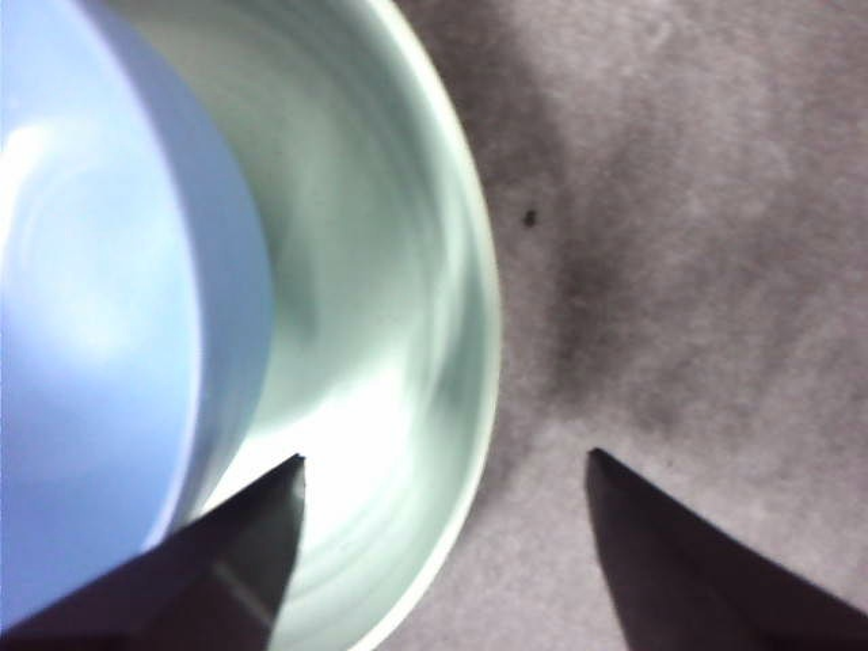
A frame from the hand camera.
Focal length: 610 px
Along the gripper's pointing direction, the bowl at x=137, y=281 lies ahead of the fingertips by 4.2 cm.
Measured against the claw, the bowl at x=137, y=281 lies left.
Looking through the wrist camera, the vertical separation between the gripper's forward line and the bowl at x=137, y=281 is 2.7 cm up.
